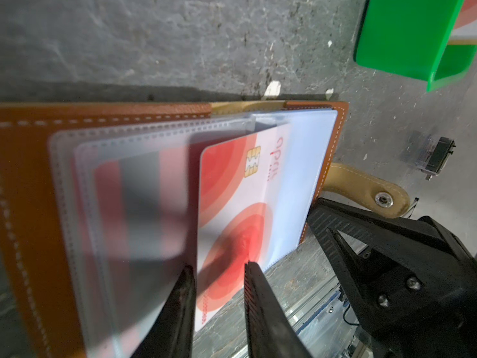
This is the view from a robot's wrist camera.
TCP lateral offset to the green tray seen at <416, 1>: right 0.095 m
the green tray seen at <416, 1> axial distance ahead of gripper: 0.059 m
Cam view up-or-down from the gripper axis for the green tray seen at <416, 1>: up
